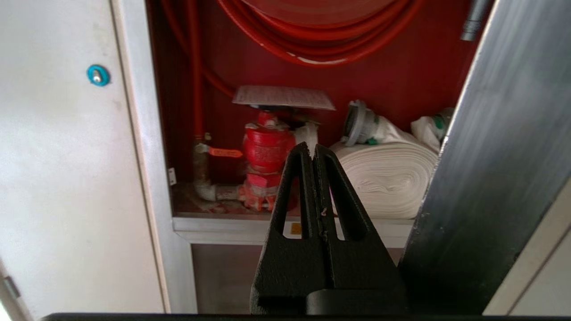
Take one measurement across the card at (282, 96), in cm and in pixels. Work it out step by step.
Physical size ~ 18.2 cm
Opposite edges: (235, 94), (330, 99)
Size in the image = sqrt((330 - 235)**2 + (99 - 94)**2) = 95 px
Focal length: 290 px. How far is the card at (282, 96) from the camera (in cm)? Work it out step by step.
Depth = focal length * physical size / size in the image = 290 * 18.2 / 95 = 55.6 cm
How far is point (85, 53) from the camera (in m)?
0.630
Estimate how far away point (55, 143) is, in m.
0.729
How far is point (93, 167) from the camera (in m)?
0.772
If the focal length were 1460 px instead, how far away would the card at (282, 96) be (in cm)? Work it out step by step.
Depth = focal length * physical size / size in the image = 1460 * 18.2 / 95 = 279.7 cm
